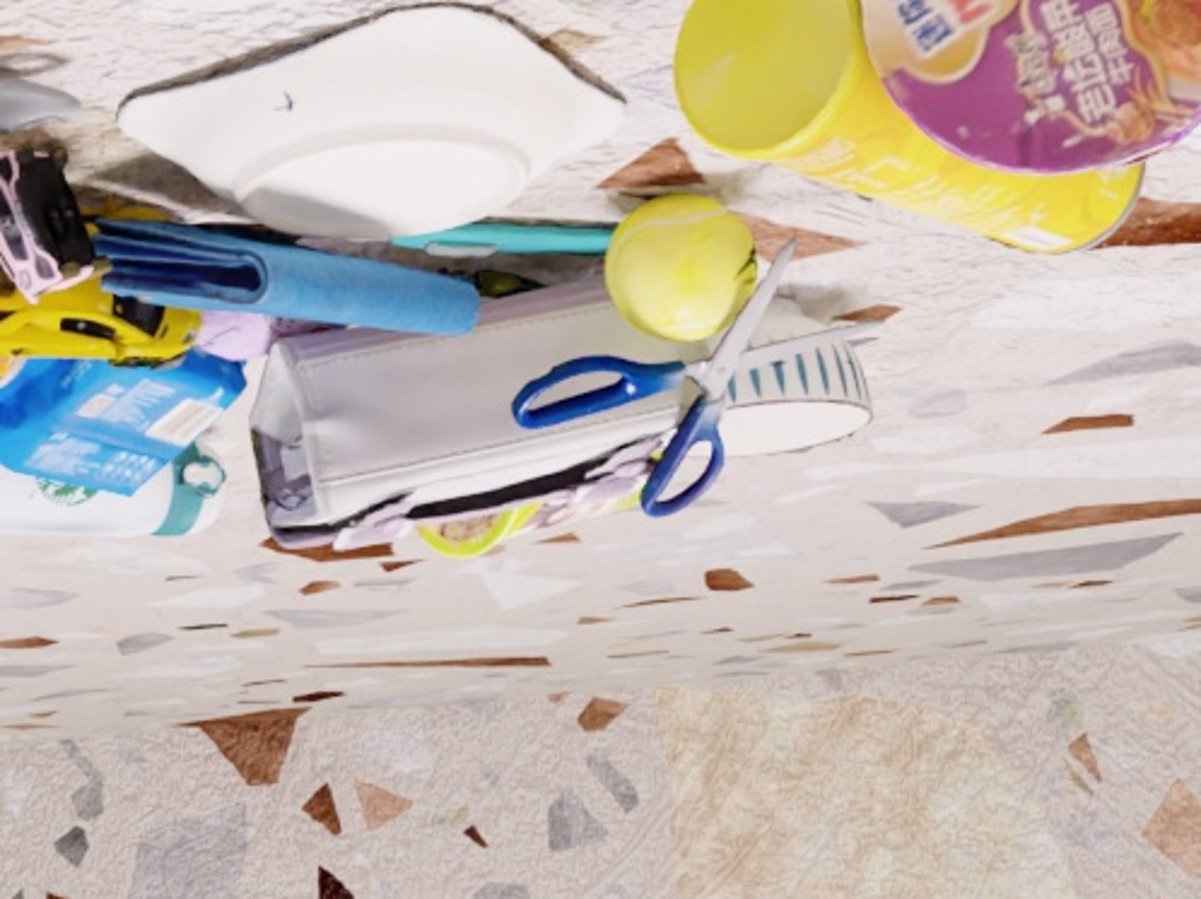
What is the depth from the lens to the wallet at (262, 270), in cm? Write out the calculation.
Edge pixels: (98, 253), (481, 302)
Physical span across the line of sight ≈ 15.7 cm
Span in the image = √((481 - 98)² + (302 - 253)²) = 386 px
Focal length ≈ 2210 px
Distance = focal length × physical span / span in the image = 2210 × 15.7 / 386 = 89.9 cm
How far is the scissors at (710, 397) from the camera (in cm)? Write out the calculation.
Edge pixels: (508, 412), (791, 261)
Physical span across the line of sight ≈ 13.9 cm
Span in the image = √((791 - 508)² + (412 - 261)²) = 321 px
Distance = focal length × physical span / span in the image = 2210 × 13.9 / 321 = 95.7 cm
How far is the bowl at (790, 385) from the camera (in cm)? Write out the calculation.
Edge pixels: (787, 293), (787, 454)
Physical span across the line of sight ≈ 8.4 cm
Span in the image = 454 - 293 = 161 px
Distance = focal length × physical span / span in the image = 2210 × 8.4 / 161 = 115.3 cm
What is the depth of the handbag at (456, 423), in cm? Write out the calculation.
Edge pixels: (254, 435), (713, 344)
Physical span across the line of sight ≈ 22.1 cm
Span in the image = √((713 - 254)² + (435 - 344)²) = 468 px
Distance = focal length × physical span / span in the image = 2210 × 22.1 / 468 = 104.4 cm
